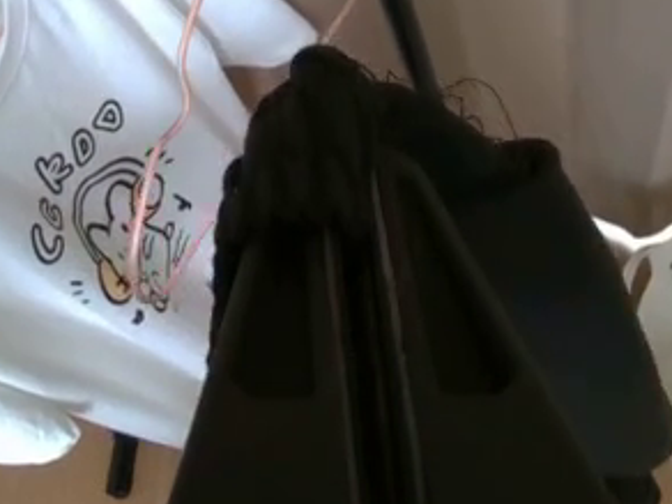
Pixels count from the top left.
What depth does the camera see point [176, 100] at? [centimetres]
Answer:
approximately 75.3 centimetres
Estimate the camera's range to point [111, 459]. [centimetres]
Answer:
approximately 149.7 centimetres
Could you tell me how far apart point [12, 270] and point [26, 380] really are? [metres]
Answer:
approximately 0.105 metres
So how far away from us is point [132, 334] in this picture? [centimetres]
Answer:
approximately 78.0 centimetres
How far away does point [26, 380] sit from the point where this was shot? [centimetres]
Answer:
approximately 67.2 centimetres
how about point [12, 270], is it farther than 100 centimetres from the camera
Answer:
no
